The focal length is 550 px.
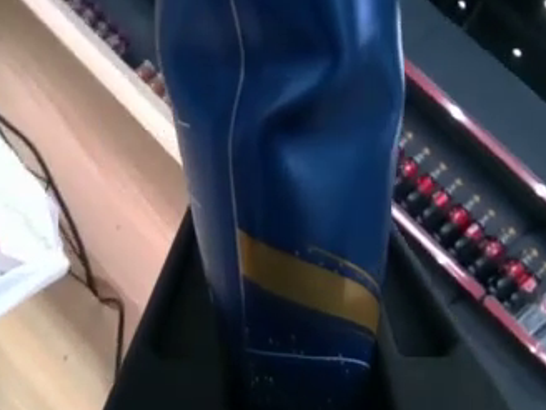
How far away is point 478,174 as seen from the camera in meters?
1.984

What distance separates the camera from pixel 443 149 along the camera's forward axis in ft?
6.558

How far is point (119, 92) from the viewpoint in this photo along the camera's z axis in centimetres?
48.9

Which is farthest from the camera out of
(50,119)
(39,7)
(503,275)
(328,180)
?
(503,275)

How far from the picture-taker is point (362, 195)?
6.5cm

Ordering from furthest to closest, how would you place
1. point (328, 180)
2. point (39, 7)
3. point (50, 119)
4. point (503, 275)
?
point (503, 275) → point (50, 119) → point (39, 7) → point (328, 180)

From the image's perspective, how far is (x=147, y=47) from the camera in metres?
1.924

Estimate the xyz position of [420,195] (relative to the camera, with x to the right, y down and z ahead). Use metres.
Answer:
(0.520, -0.030, 1.958)

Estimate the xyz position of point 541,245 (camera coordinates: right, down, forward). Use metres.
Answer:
(0.936, 0.145, 1.939)

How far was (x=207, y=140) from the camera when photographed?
0.205 ft

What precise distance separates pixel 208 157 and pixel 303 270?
0.72 inches

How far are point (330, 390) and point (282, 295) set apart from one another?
18 mm

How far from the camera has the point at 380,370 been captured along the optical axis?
76 millimetres

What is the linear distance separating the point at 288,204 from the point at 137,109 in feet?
1.470

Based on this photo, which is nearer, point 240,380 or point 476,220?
point 240,380

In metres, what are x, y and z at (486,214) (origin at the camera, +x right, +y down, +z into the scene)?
(0.755, 0.035, 1.962)

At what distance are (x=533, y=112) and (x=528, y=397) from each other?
101.6 centimetres

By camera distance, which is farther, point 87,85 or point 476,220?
point 476,220

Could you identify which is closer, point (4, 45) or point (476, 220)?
point (4, 45)

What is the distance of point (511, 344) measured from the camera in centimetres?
191.3

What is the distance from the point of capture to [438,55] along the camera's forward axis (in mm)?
2084
